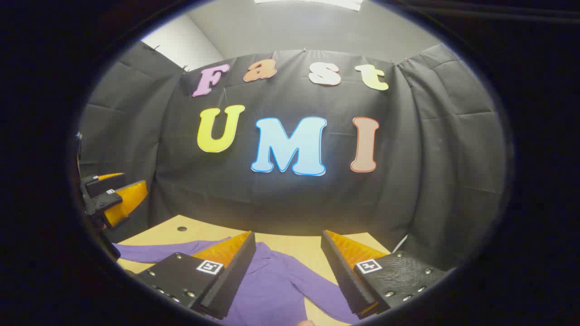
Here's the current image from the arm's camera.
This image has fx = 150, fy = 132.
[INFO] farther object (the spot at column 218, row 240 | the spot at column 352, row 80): spot at column 352, row 80
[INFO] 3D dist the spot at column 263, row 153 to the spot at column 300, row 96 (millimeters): 387
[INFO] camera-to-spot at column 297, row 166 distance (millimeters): 642
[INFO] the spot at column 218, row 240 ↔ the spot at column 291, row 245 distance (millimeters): 313
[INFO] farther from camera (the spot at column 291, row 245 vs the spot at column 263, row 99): spot at column 263, row 99
